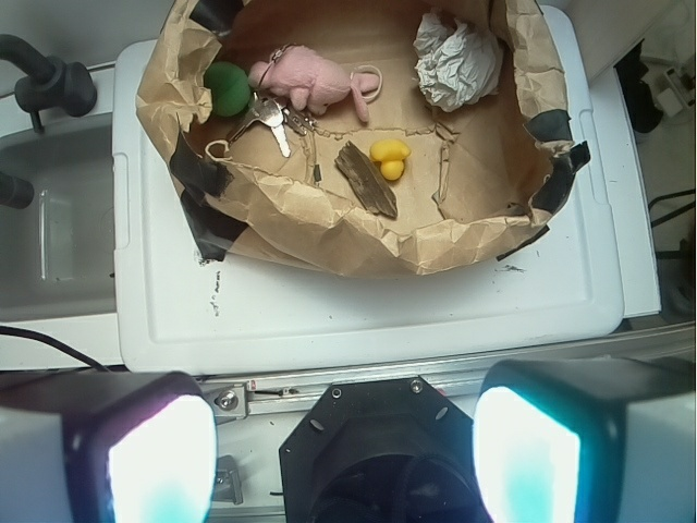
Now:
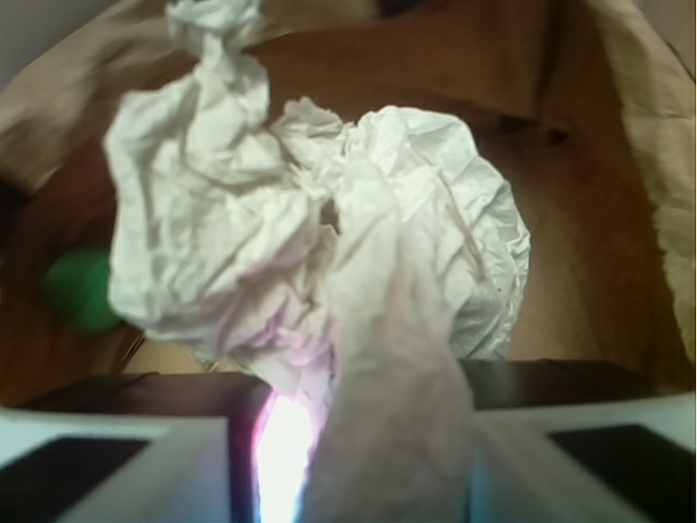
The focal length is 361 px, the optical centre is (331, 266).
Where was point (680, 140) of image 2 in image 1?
[523, 22]
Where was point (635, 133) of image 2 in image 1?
[509, 20]
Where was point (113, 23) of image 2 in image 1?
out of view
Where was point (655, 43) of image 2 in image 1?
out of view
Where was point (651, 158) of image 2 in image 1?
[513, 29]
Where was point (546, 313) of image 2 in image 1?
[480, 144]
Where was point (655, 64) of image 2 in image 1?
out of view
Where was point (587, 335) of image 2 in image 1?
[499, 159]
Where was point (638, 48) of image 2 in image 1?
out of view
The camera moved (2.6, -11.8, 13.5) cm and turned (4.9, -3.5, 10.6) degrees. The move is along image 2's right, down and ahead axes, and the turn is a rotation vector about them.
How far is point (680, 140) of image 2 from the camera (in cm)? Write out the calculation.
In image 1: (523, 22)
Lens distortion: too large to triangulate
Depth by eye: about 6.4 cm
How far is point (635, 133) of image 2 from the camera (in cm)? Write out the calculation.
In image 1: (509, 20)
Lens distortion: too large to triangulate
Depth by eye: about 6.9 cm
